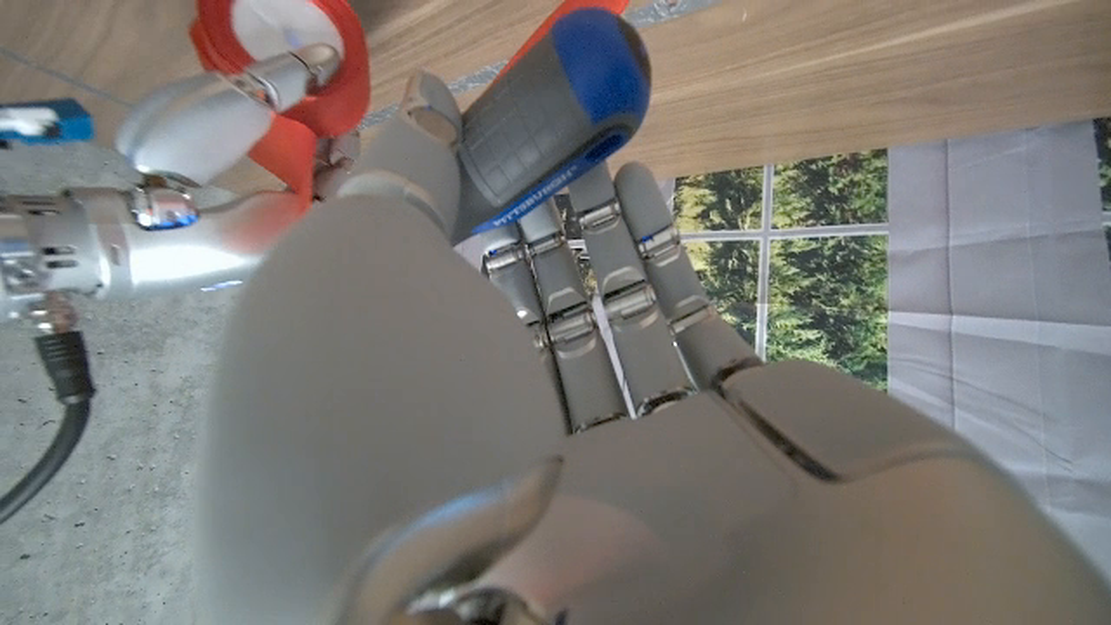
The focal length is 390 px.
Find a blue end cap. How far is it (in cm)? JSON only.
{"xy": [599, 46], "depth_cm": 9.5}
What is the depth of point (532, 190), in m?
0.115
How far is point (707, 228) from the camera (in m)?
0.509
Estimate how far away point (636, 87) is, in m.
0.099
